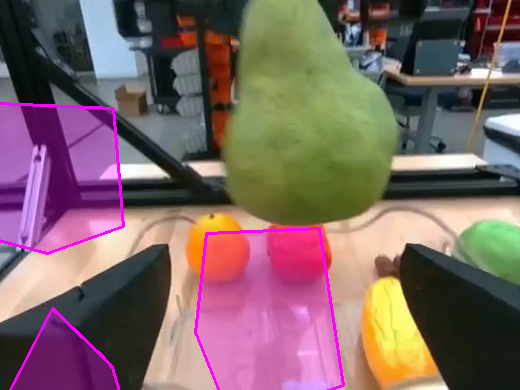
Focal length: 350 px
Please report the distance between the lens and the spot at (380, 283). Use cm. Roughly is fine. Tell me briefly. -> Approximately 31cm.
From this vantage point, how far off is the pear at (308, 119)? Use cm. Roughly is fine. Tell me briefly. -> Roughly 11cm.
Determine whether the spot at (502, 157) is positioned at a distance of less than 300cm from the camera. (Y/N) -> Y
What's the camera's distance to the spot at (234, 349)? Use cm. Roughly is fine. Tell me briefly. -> Estimated at 31cm.
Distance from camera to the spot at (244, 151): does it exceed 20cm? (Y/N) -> N
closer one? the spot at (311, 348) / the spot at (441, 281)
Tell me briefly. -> The spot at (441, 281), I think.
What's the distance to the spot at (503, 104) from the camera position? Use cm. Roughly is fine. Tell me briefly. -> The camera is 351cm from the spot at (503, 104).
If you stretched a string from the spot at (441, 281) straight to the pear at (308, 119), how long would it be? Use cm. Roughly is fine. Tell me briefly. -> Roughly 6cm in a straight line.
